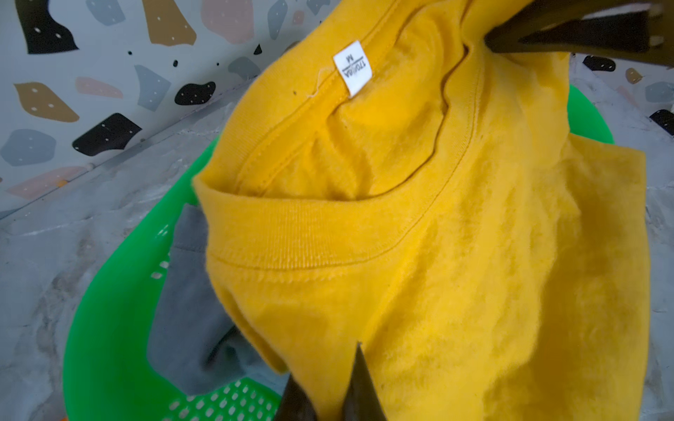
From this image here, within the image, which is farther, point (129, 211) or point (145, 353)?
point (129, 211)

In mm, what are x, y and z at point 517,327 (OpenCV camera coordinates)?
(107, 60, 137)

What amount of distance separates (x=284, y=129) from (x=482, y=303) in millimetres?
130

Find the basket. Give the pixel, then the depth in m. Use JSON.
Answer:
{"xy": [109, 328], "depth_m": 0.128}

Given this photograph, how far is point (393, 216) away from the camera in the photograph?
10.1 cm

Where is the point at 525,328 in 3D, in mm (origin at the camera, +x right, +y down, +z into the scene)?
(113, 62, 138)

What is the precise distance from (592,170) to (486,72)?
0.125 m

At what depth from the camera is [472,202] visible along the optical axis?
124 millimetres

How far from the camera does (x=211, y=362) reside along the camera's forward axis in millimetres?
120

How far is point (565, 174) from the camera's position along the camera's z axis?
0.565 ft

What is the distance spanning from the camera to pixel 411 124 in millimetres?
112

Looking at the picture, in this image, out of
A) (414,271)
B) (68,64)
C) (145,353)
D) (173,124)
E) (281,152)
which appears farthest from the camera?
(173,124)

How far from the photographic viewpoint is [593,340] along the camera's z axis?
0.134m

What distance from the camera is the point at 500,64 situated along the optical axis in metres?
0.136

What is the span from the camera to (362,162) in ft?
0.326

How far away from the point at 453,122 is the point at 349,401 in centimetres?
11.8

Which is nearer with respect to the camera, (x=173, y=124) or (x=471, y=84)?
(x=471, y=84)

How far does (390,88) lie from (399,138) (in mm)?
21

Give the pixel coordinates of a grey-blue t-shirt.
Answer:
(190, 309)
